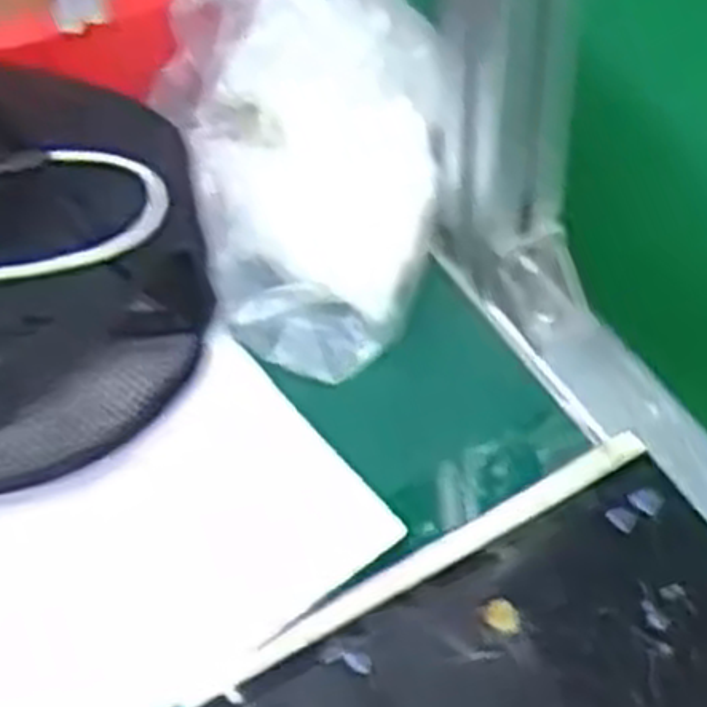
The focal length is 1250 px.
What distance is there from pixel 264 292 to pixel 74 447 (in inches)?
4.35

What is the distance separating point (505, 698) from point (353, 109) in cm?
29.9

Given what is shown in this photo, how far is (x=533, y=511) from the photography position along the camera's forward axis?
0.537 meters

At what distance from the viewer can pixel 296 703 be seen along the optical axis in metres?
0.497

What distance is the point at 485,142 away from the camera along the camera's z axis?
0.588m

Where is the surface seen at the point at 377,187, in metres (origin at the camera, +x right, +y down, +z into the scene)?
(0.013, -0.078, 0.606)

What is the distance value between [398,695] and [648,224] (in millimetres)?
393

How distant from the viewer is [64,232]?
60.1 cm

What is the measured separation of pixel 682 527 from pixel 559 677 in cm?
8.7

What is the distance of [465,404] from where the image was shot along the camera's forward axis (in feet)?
1.885

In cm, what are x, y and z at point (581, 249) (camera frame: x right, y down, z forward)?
(14.5, -6.6, 78.7)

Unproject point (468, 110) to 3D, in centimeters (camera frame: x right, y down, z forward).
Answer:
(5.5, -11.4, 59.6)

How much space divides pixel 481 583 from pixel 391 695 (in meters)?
0.060

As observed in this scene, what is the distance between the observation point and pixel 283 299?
595 millimetres

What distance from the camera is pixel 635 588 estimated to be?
0.507 m

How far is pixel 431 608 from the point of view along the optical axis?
51.4 cm

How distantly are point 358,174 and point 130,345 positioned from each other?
135 millimetres

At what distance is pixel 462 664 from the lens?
0.495m
